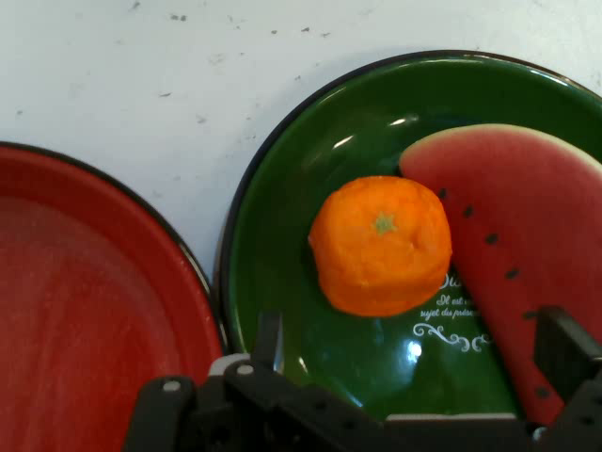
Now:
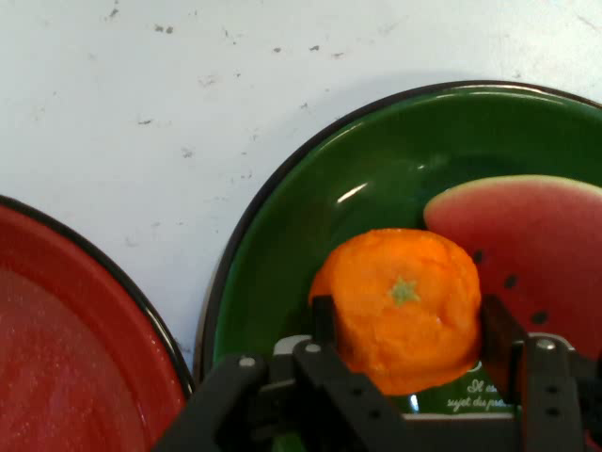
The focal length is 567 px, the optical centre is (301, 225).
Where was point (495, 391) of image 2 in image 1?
[460, 303]
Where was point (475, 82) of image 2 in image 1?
[438, 52]
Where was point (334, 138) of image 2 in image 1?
[322, 101]
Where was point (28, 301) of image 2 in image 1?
[76, 240]
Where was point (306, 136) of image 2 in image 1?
[299, 103]
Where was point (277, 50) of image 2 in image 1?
[274, 32]
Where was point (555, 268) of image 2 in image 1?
[502, 198]
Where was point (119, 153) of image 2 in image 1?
[144, 121]
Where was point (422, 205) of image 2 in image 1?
[398, 157]
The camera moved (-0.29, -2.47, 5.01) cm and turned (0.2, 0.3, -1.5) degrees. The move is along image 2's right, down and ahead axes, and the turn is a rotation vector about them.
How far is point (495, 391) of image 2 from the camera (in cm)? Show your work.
In image 1: (460, 303)
Lens distortion: small
With the camera's turn undone = (460, 303) rotated by (-0.2, -0.3, 1.5) degrees = (455, 309)
Parallax in y = 309 - 391 = -82 px
Pixels from centre = 309 - 225 = 84 px
Depth = (focal length * move down - pixels from centre * move ahead) / parallax = (567 * (-2.47) - 84 * 5.01) / (-82) = (-1400.49 - 420.84) / (-82) = -1821.33 / (-82) = 22.2 cm
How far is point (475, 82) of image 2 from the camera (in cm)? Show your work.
In image 1: (438, 52)
Lens distortion: small
With the camera's turn undone = (438, 52) rotated by (-0.2, -0.3, 1.5) degrees = (439, 58)
Parallax in x = 439 - 475 = -36 px
Pixels from centre = 439 - 301 = 138 px
Depth = (focal length * move right - pixels from centre * move ahead) / parallax = (567 * (-0.29) - 138 * 5.01) / (-36) = (-164.43 - 691.38) / (-36) = -855.81 / (-36) = 23.8 cm
